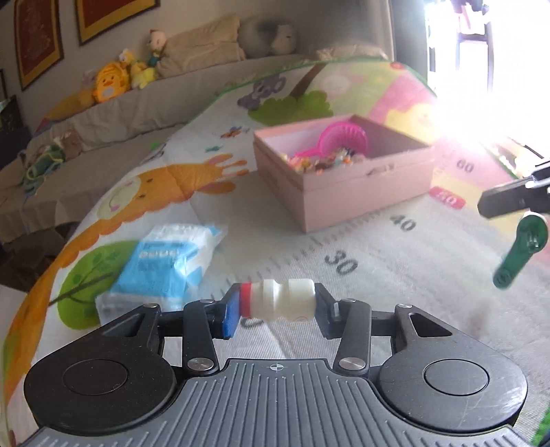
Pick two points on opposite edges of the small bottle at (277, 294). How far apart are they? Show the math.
Actual span ≈ 1.8 cm
Endpoints: (277, 282), (277, 317)
Apparent span = 317 - 282 = 35 px
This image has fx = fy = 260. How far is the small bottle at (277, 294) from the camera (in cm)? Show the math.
Distance from the camera = focal length × actual span / apparent span = 260 × 1.8 / 35 = 13.4 cm
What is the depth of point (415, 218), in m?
0.274
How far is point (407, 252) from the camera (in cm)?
23.4
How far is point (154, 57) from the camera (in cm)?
108.3
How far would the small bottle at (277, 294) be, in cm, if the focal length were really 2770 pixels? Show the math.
Distance from the camera = focal length × actual span / apparent span = 2770 × 1.8 / 35 = 142.5 cm
